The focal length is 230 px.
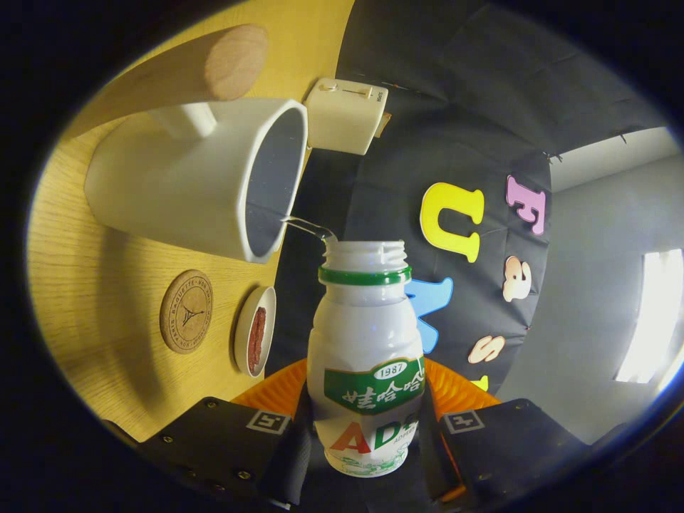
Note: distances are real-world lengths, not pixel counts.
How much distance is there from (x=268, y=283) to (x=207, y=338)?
280mm

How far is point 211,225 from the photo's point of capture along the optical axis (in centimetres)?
6.7

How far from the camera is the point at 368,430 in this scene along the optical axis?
7.7 centimetres

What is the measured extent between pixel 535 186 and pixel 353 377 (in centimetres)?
148.7

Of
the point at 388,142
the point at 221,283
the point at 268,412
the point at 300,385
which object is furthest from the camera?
the point at 388,142

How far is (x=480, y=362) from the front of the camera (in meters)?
0.867

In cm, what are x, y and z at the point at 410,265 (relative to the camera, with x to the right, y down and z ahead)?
(24.3, 3.6, 81.4)

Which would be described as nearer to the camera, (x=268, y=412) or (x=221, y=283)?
(x=268, y=412)

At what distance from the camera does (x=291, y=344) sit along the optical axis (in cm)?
76.2

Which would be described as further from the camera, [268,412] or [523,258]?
[523,258]

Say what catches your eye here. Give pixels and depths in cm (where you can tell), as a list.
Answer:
- thin clear stream (307, 226)
- wooden table (86, 285)
- white cup (193, 189): 6.0 cm
- white boxy appliance (344, 115): 37.5 cm
- small dish (255, 331)
- round cork coaster (186, 311): 17.9 cm

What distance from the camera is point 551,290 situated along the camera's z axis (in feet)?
4.032

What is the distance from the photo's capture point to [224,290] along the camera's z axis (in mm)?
285

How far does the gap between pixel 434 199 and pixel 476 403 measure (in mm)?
883

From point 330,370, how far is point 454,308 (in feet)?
2.960

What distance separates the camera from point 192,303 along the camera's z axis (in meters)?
0.189

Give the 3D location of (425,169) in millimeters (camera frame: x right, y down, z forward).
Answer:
(320, -402, 825)

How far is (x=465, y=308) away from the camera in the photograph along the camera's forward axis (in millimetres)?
848
